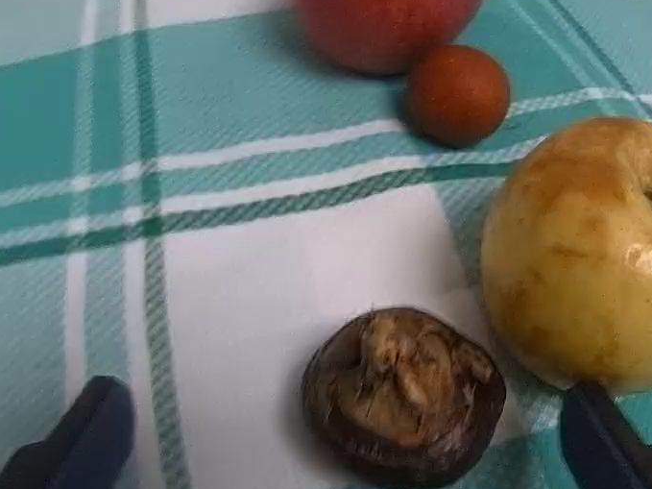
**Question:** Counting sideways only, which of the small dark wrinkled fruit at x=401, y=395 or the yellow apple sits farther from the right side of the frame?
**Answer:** the small dark wrinkled fruit

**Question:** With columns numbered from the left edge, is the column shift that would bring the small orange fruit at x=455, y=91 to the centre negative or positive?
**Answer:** negative

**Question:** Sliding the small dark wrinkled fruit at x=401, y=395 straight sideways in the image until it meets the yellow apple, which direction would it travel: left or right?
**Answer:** right

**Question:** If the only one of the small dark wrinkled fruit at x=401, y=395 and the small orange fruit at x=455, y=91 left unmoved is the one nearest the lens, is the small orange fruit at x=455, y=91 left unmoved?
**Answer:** no

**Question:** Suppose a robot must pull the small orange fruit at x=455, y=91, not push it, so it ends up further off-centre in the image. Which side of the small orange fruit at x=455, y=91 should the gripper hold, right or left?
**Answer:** right

